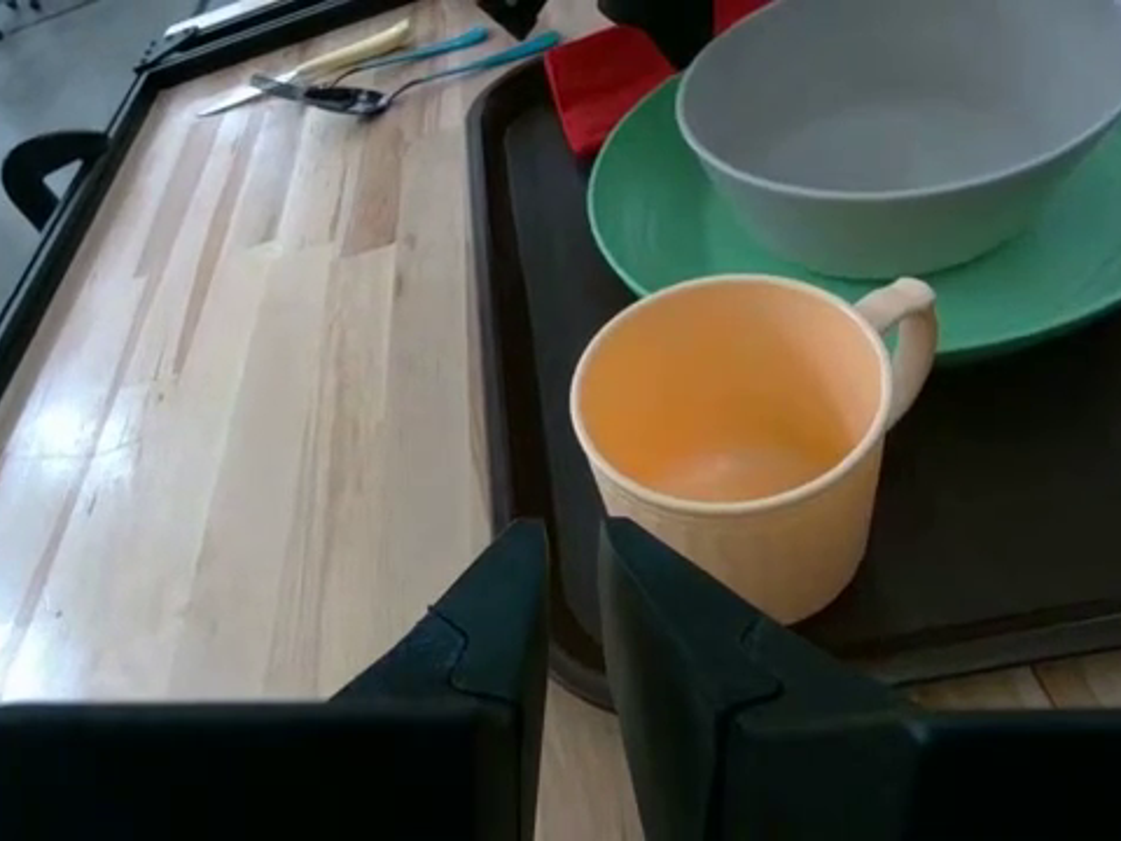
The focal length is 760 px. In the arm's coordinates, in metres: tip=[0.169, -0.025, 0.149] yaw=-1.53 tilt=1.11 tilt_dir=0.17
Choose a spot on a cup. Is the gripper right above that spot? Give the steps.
Cup: pixel (743, 388)
Spot straight below the gripper: below the picture
Error right in the picture ≈ 0.043 m
Error up in the picture ≈ 0.127 m
Picture right, in the arm's axes = (cos(yaw), sin(yaw)) = (cos(-1.53), sin(-1.53)) = (0.041, -0.999)
Picture up, in the arm's axes = (-sin(yaw), cos(yaw)) = (0.999, 0.041)
Move = error right * picture right + error up * picture up = 0.043 * (0.041, -0.999) + 0.127 * (0.999, 0.041) = (0.129, -0.038) m
New position = tip + move = (0.169, -0.025) + (0.129, -0.038) = (0.298, -0.063) m
Distance to move = sqrt(0.129^2 + (-0.038)^2) = 0.134 m
Lined up (within 0.02 m)? 0.134 >= 0.02, so no
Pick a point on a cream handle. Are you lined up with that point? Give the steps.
Cream handle: pixel (897, 307)
Spot straight below the gripper: below the picture
Error right in the picture ≈ 0.091 m
Error up in the picture ≈ 0.124 m
Picture right, in the arm's axes = (cos(yaw), sin(yaw)) = (cos(-1.53), sin(-1.53)) = (0.041, -0.999)
Picture up, in the arm's axes = (-sin(yaw), cos(yaw)) = (0.999, 0.041)
Move = error right * picture right + error up * picture up = 0.091 * (0.041, -0.999) + 0.124 * (0.999, 0.041) = (0.128, -0.086) m
New position = tip + move = (0.169, -0.025) + (0.128, -0.086) = (0.297, -0.111) m
Distance to move = sqrt(0.128^2 + (-0.086)^2) = 0.154 m
Lined up (within 0.02 m)? 0.154 >= 0.02, so no
